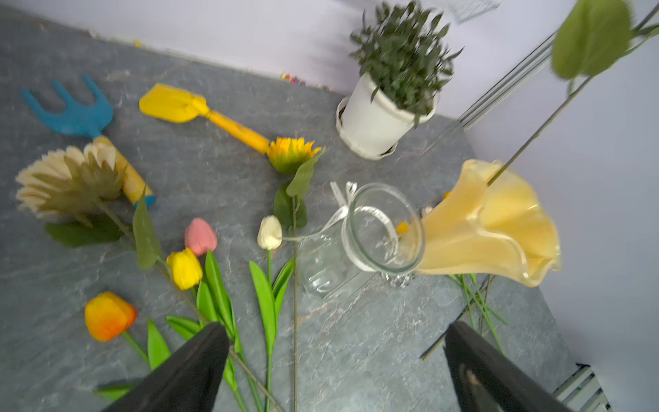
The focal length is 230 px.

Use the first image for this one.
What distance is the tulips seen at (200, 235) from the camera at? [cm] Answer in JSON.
{"value_cm": 29}
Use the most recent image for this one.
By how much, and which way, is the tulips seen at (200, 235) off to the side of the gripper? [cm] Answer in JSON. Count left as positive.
{"left_cm": 17}
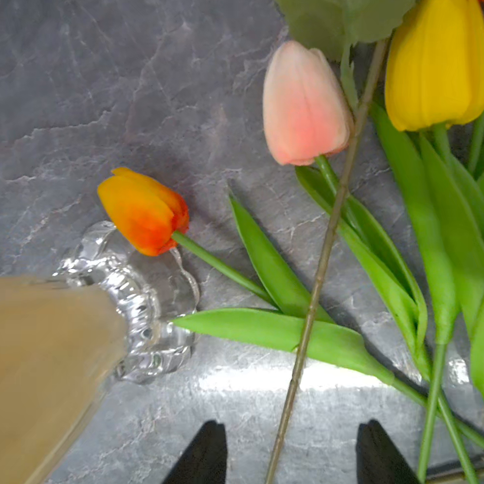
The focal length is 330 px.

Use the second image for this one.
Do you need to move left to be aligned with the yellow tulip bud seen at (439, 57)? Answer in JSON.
{"value": false}
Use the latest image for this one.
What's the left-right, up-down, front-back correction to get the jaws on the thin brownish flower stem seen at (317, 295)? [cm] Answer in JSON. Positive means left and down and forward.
{"left_cm": -1, "down_cm": -1, "forward_cm": 6}
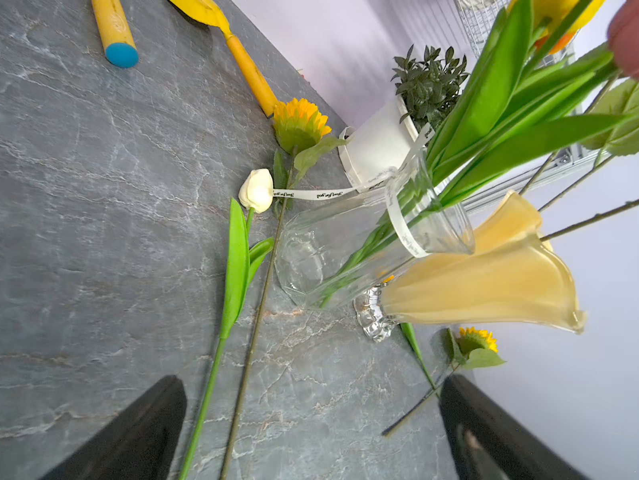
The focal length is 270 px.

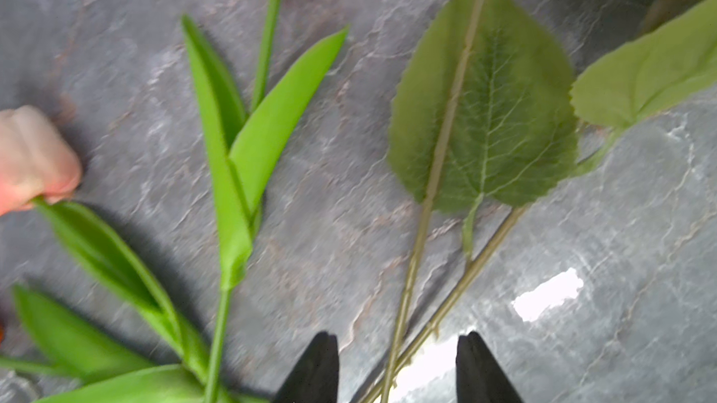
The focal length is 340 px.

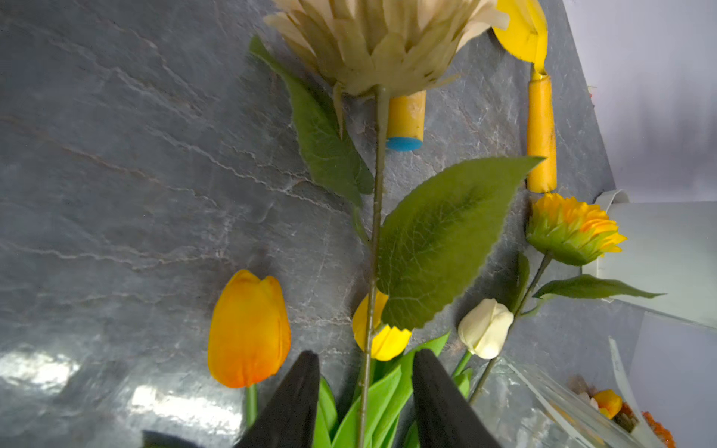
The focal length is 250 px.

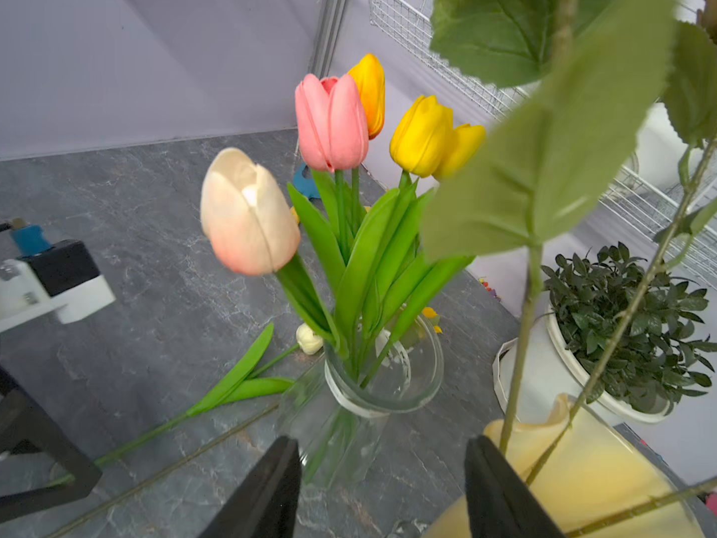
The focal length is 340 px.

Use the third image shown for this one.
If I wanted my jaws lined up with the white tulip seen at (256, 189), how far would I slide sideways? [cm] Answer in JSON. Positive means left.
{"left_cm": 5}
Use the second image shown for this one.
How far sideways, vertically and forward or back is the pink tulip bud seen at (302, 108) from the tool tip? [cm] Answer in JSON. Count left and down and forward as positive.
{"left_cm": 0, "down_cm": -8, "forward_cm": 7}
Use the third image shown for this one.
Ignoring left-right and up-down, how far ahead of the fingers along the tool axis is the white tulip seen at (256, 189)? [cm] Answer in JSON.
{"value_cm": 21}
